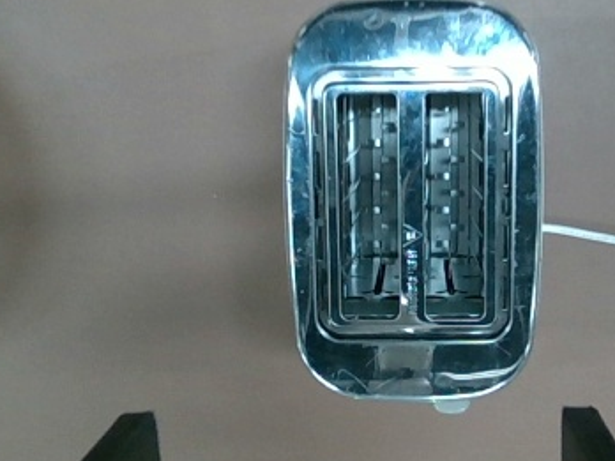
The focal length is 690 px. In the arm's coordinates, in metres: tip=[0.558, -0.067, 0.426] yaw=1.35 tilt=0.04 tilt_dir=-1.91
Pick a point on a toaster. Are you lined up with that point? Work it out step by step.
Toaster: pixel (414, 221)
Where the gripper would land: (401, 225)
Offset right in the picture ≈ 0.008 m
Offset up in the picture ≈ 0.002 m
Picture right, in the arm's axes = (cos(yaw), sin(yaw)) = (cos(1.35), sin(1.35)) = (0.219, 0.976)
Picture up, in the arm's axes = (-sin(yaw), cos(yaw)) = (-0.976, 0.219)
Move = offset right × picture right + offset up × picture up = 0.008 × (0.219, 0.976) + 0.002 × (-0.976, 0.219) = (0.000, 0.008) m
Goal = tip + move = (0.558, -0.067) + (0.000, 0.008) = (0.558, -0.059) m
Length of the move = √(0.000² + 0.008²) = 0.008 m
Lined up (within 0.02 m)? 0.008 < 0.02, so yes
